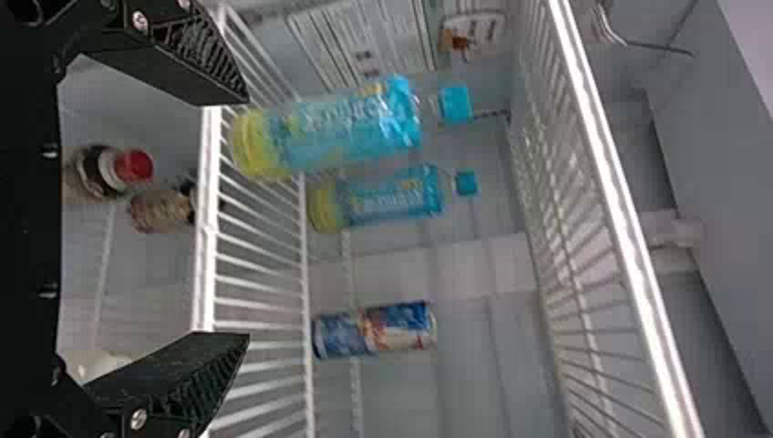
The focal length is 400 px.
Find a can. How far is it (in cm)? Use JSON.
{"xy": [396, 327], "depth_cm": 41.1}
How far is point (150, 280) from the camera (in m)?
0.637
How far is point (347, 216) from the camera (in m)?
0.481
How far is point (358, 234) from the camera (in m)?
0.644
